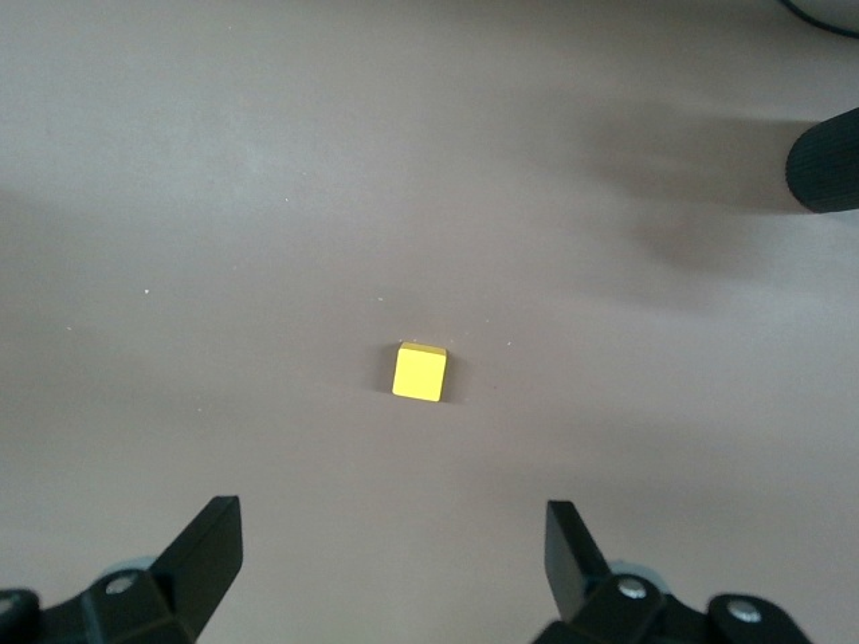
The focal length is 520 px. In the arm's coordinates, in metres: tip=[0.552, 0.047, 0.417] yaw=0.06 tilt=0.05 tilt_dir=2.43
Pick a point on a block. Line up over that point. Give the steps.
Block: at (419, 374)
Spot straight below the gripper: (432, 352)
Gap right in the image ≈ -0.013 m
Gap up in the image ≈ -0.022 m
Image right, in the arm's axes = (cos(yaw), sin(yaw)) = (cos(0.06), sin(0.06)) = (0.998, 0.060)
Image up, in the arm's axes = (-sin(yaw), cos(yaw)) = (-0.060, 0.998)
Move = gap right * image right + gap up * image up = -0.013 * (0.998, 0.060) + (-0.022) * (-0.060, 0.998) = (-0.012, -0.023) m
New position = tip + move = (0.552, 0.047) + (-0.012, -0.023) = (0.540, 0.024) m
Length of the move = sqrt((-0.012)^2 + (-0.023)^2) = 0.026 m
Lined up to begin with (within 0.02 m)? 0.026 >= 0.02, so no
